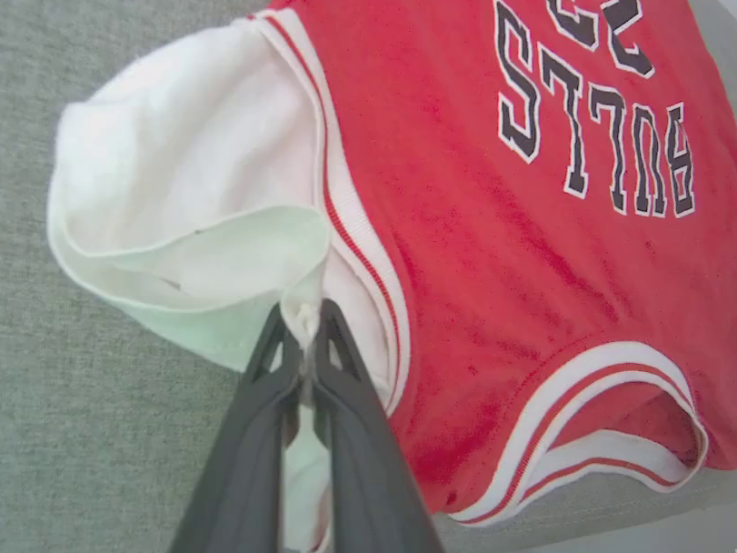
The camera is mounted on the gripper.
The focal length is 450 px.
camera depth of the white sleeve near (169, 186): 111 mm
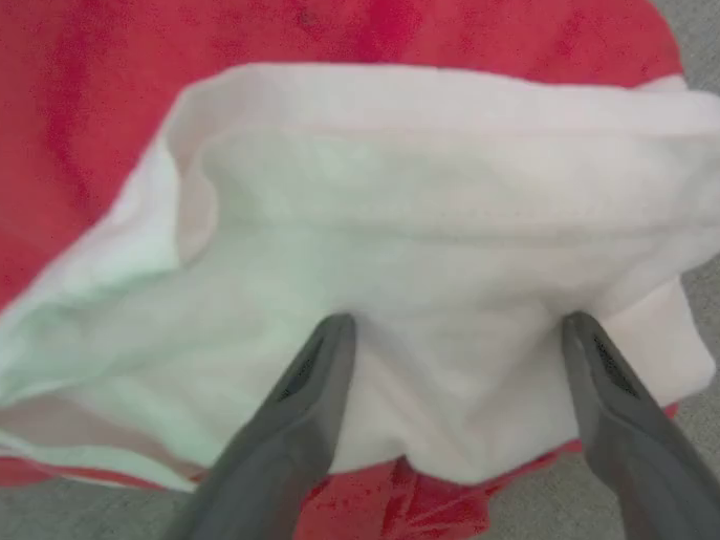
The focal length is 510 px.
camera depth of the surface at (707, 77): 179 mm
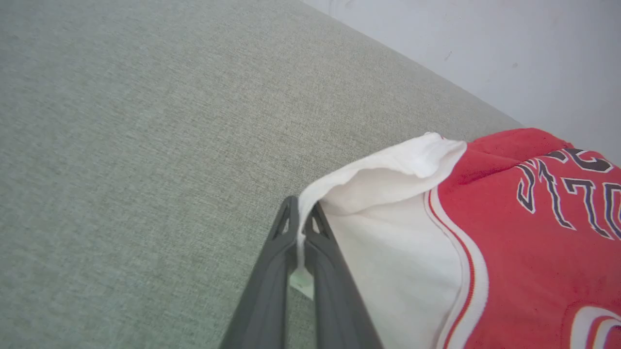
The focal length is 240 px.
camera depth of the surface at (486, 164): 209 mm
